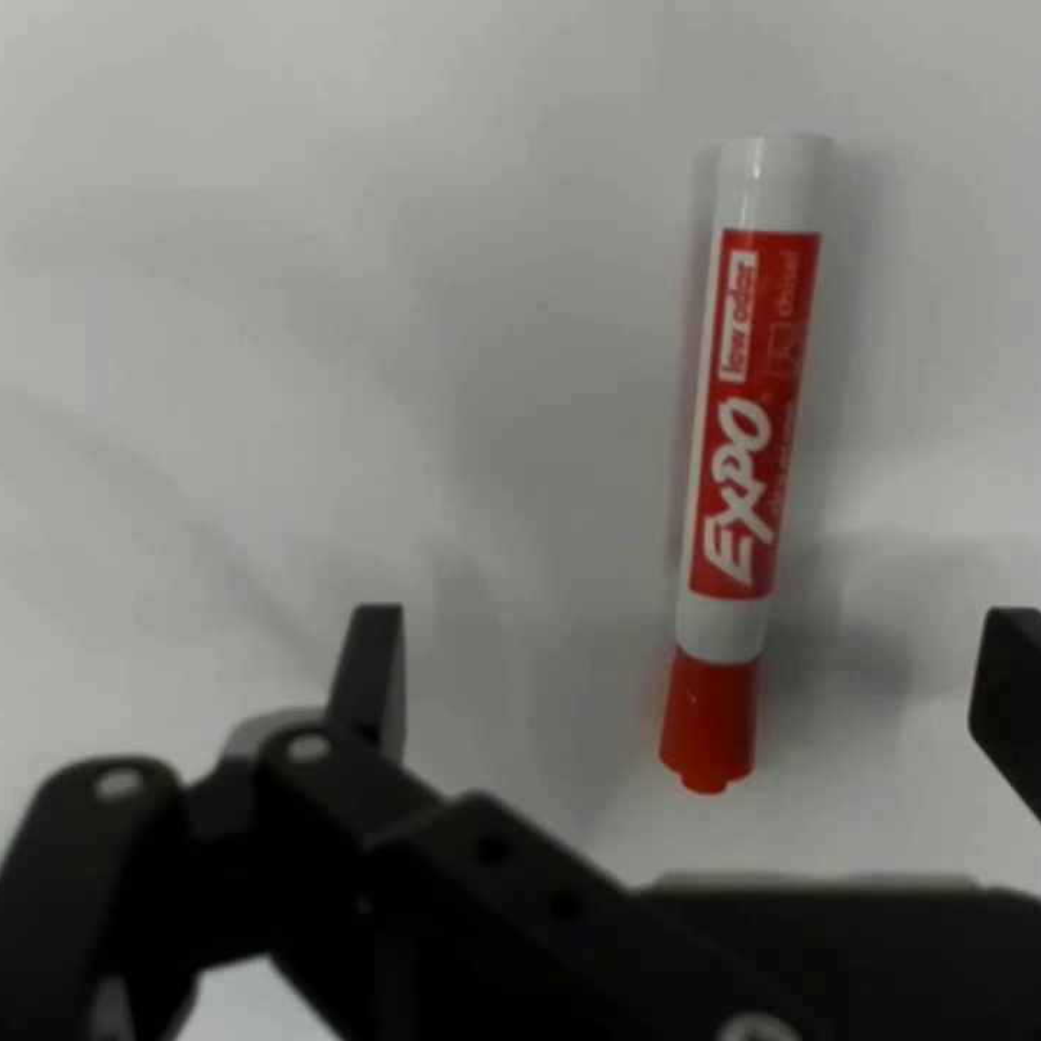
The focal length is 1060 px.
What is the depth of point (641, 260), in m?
0.187
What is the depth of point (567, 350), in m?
0.192
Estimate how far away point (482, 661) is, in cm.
21.0
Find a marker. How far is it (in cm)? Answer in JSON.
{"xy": [764, 243], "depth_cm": 17.2}
